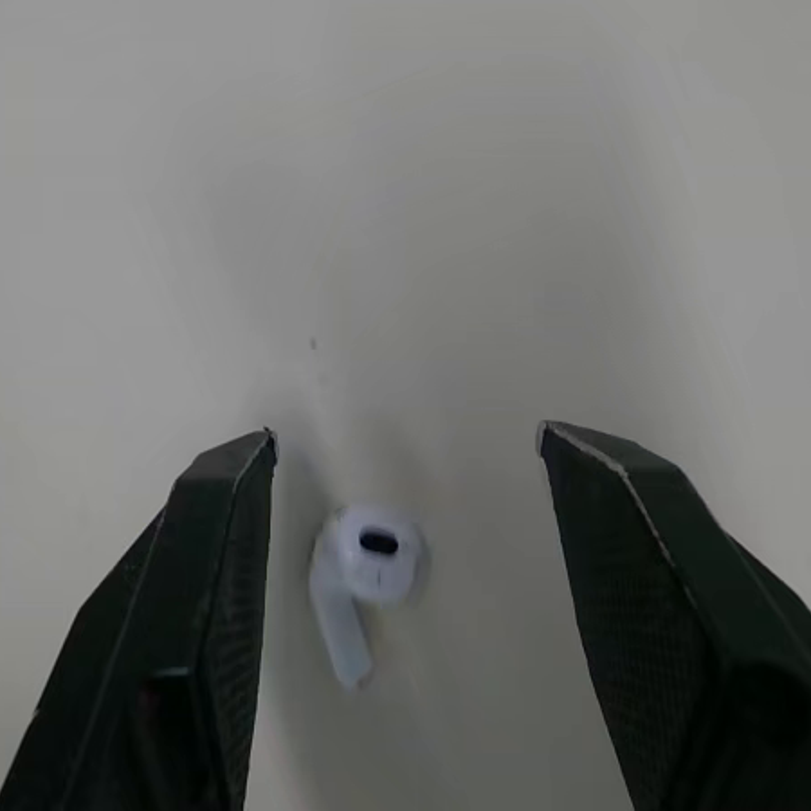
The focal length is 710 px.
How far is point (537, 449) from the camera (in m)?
0.108
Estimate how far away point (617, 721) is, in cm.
7.8
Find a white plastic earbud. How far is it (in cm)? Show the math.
Location: (370, 548)
Edges: (326, 643), (391, 508)
Size in pixels = √((391 − 326)² + (643 − 508)²) = 150 px
Actual size ≈ 2.3 cm
Depth = focal length × actual size / size in pixels = 710 × 2.3 / 150 = 10.9 cm
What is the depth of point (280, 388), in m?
0.113
